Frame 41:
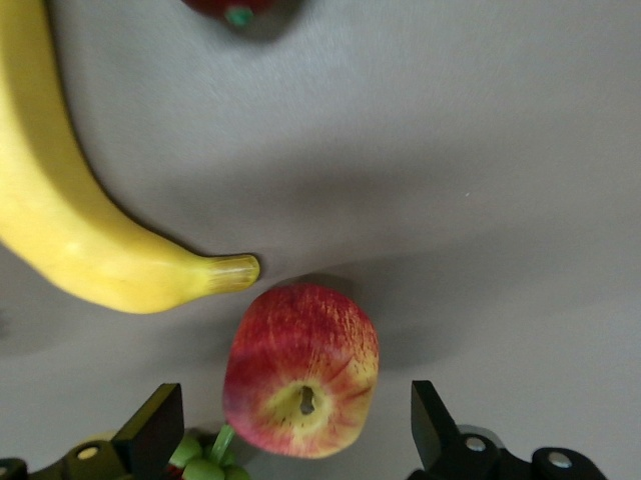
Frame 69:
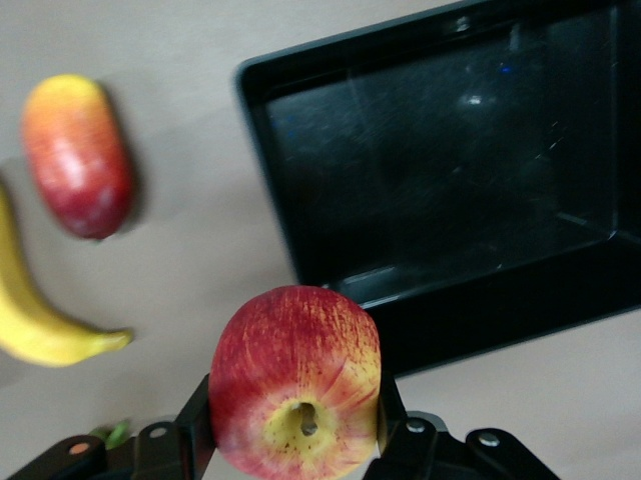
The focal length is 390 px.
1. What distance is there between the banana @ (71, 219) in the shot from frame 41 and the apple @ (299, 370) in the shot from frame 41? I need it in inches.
4.3 inches
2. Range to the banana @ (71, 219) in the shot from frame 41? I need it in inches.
6.1 inches
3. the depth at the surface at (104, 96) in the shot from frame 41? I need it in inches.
6.7 inches
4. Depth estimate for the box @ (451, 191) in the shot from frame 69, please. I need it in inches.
14.0 inches
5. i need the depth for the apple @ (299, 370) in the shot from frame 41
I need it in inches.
5.8 inches
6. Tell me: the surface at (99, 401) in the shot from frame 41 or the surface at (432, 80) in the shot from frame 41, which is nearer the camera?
the surface at (432, 80) in the shot from frame 41
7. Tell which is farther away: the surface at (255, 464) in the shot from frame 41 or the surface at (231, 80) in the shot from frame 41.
the surface at (255, 464) in the shot from frame 41
